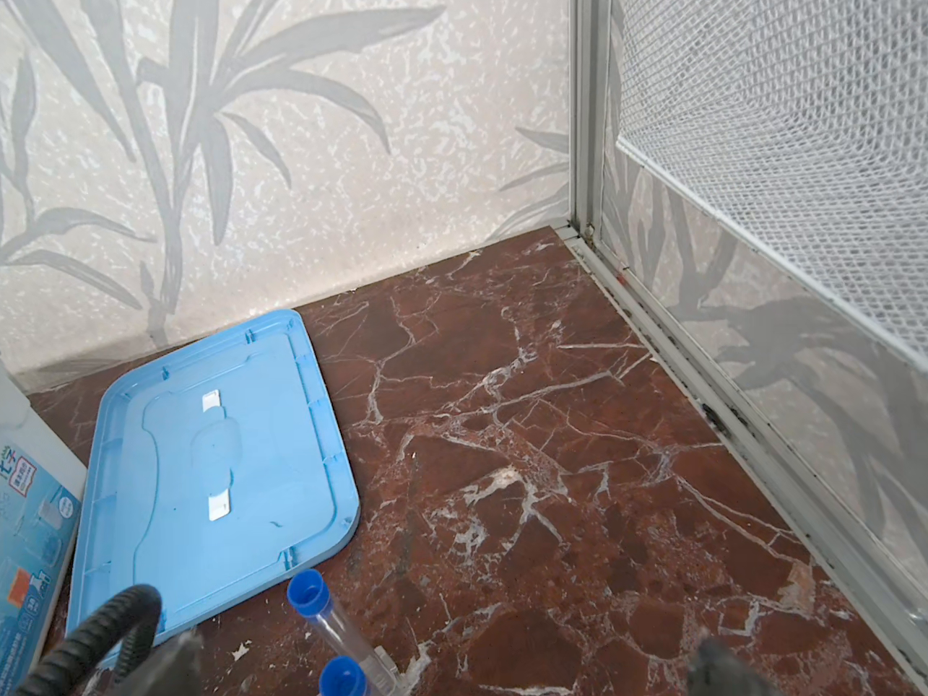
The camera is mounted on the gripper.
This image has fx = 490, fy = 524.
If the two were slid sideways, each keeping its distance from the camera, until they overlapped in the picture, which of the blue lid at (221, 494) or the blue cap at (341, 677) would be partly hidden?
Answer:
the blue lid
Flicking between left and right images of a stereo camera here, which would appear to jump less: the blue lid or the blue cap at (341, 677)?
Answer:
the blue lid
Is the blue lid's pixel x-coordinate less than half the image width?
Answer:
yes
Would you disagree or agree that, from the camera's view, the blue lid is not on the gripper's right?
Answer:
agree
